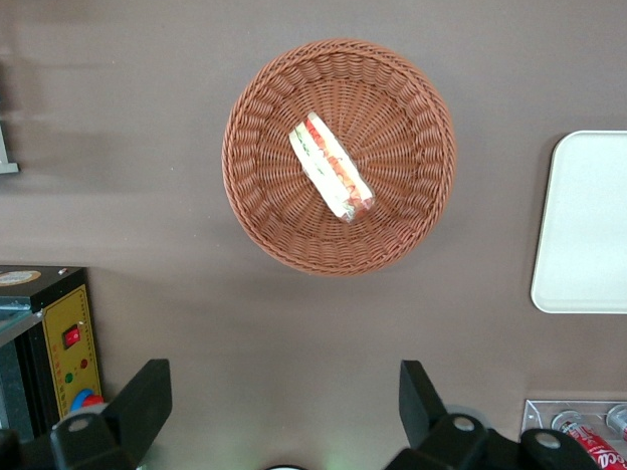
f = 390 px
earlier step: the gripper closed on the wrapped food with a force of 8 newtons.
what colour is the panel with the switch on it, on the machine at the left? the panel is yellow.
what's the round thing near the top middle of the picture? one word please basket
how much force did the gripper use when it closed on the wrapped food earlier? 8 newtons
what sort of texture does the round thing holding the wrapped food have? it has a woven, wicker-like texture.
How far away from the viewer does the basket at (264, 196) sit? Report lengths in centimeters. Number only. 54.9
